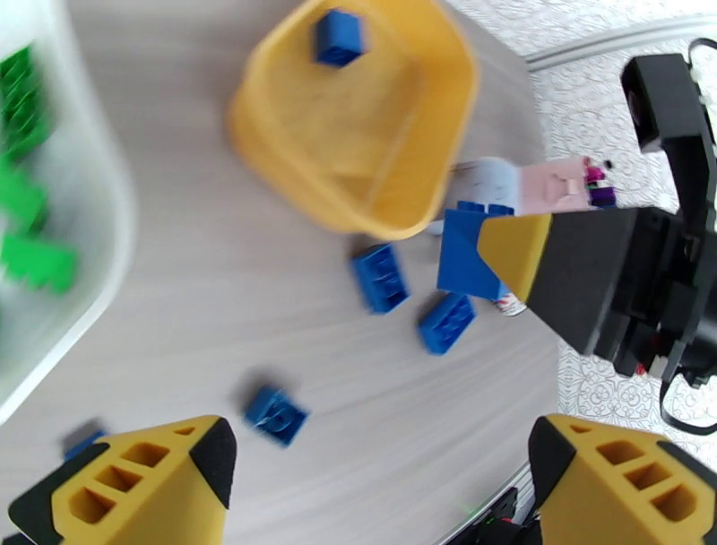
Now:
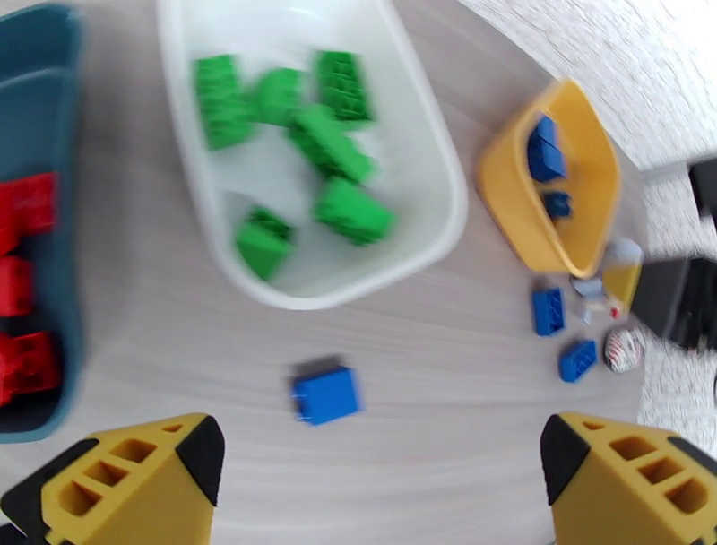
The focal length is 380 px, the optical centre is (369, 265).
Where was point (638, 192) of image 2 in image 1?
[522, 81]
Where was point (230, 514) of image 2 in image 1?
out of view
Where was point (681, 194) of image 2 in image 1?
[579, 79]
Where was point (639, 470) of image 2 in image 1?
on the gripper
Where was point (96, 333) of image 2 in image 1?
out of view
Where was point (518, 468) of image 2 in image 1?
[393, 464]
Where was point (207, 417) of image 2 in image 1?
on the gripper
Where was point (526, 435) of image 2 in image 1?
[391, 427]
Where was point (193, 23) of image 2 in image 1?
out of view
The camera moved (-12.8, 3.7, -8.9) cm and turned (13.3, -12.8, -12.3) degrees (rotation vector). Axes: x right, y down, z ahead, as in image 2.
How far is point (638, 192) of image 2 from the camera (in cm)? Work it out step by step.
In image 1: (522, 81)
Lens distortion: too large to triangulate
Depth ≈ 65.4 cm
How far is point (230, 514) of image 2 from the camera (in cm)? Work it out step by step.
In image 1: out of view, so can't triangulate
Depth ≈ 20.1 cm
